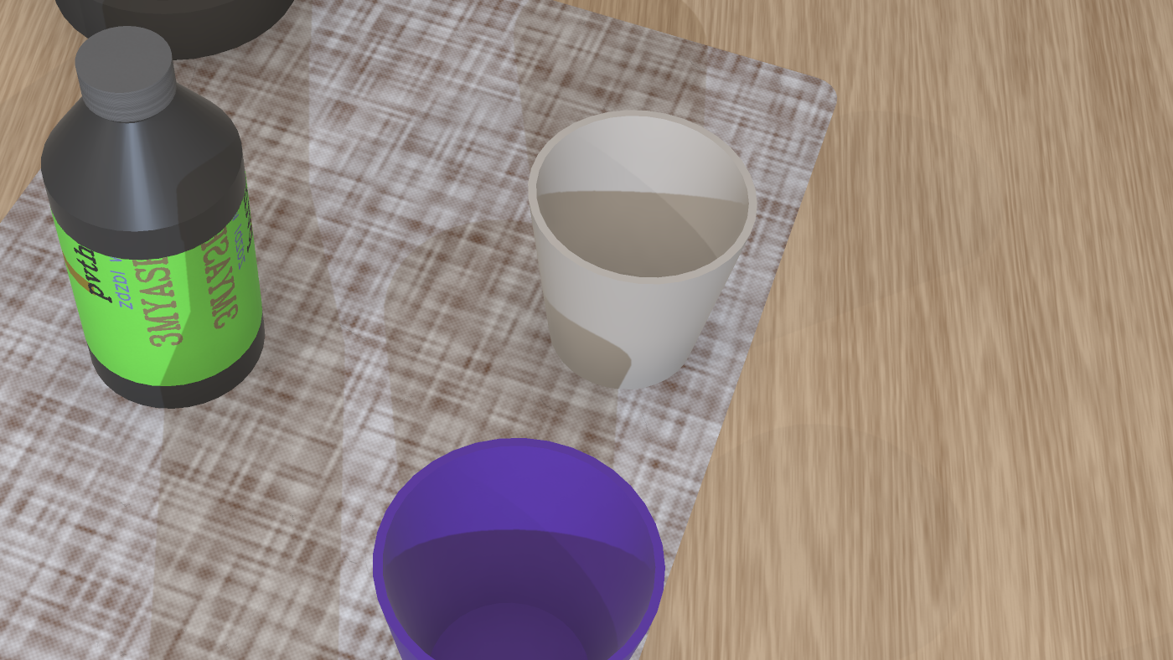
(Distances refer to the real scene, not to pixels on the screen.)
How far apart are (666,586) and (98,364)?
22.7cm

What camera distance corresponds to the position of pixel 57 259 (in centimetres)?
67.9

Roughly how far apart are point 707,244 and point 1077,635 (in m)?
0.197

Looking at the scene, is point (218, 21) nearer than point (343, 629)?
No

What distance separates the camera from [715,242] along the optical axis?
2.128ft

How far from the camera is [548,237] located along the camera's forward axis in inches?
23.55

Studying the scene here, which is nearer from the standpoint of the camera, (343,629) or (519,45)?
(343,629)

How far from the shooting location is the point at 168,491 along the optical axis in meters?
0.620

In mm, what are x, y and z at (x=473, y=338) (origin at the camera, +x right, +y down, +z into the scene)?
(-44, 3, 671)

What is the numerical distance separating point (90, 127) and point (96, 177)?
0.016m

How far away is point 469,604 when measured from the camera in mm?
593

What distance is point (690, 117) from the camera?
0.752 meters

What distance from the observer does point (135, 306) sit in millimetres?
590

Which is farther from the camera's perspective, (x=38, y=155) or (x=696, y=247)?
(x=38, y=155)

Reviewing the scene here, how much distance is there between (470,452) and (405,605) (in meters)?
0.055

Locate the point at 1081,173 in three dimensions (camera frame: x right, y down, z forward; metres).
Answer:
(0.218, -0.069, 0.750)

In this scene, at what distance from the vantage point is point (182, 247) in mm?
571
